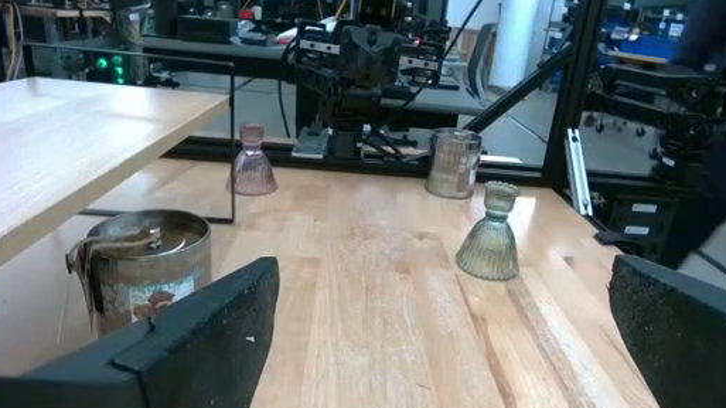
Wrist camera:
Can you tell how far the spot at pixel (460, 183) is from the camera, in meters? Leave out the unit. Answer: 0.678
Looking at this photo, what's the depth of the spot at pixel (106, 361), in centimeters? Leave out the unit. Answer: 6.4
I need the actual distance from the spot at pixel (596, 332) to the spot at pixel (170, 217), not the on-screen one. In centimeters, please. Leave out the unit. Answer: 37.0
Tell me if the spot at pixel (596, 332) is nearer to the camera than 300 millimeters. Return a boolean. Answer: false
